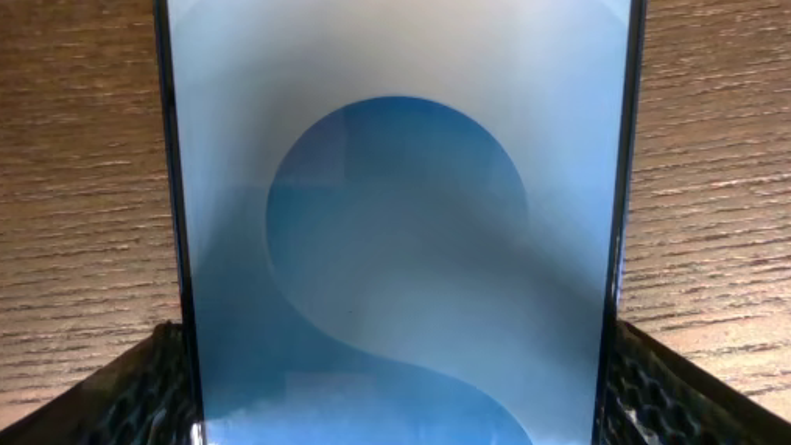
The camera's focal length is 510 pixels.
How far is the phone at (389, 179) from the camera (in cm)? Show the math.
True size: about 7.4 cm
Endpoints: (170, 179), (626, 179)
Size in pixels = 626 - 170 = 456 px
Distance = focal length * true size / size in pixels = 510 * 7.4 / 456 = 8.3 cm
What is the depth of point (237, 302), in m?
0.085
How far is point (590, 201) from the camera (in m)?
0.083
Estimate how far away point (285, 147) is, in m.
0.081
